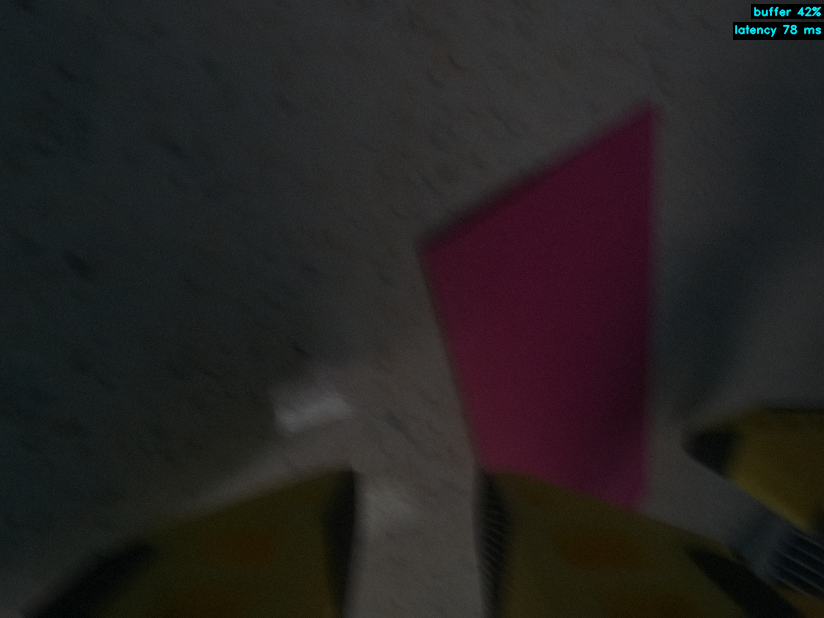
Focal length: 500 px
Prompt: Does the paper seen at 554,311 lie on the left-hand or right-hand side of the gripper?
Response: right

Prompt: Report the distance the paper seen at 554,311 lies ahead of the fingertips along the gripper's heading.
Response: 2.5in

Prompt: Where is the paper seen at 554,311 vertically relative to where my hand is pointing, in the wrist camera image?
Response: up by 0.2in

